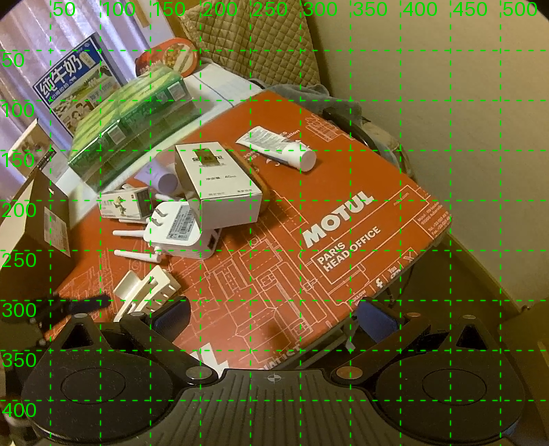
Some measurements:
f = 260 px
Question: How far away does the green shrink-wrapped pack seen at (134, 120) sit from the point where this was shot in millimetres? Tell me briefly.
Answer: About 374mm from the camera.

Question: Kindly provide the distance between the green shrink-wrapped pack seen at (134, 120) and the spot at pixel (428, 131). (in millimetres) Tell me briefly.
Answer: The distance is about 828mm.

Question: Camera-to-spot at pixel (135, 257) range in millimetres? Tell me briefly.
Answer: About 290mm from the camera.

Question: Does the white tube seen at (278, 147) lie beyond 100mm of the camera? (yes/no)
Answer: Yes.

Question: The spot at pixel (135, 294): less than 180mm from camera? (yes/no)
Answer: No.

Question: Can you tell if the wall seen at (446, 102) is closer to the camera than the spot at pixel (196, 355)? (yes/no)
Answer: No.

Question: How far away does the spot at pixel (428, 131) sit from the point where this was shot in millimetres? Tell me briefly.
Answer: Looks like 684mm.

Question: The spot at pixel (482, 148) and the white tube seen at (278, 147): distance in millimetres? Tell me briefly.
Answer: Just about 655mm.

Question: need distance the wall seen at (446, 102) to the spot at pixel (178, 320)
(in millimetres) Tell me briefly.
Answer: I'd say 819mm.

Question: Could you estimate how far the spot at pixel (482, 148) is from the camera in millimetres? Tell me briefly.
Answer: I'd estimate 530mm.

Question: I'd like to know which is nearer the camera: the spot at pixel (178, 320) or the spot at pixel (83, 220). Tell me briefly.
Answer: The spot at pixel (178, 320) is the nearer one.

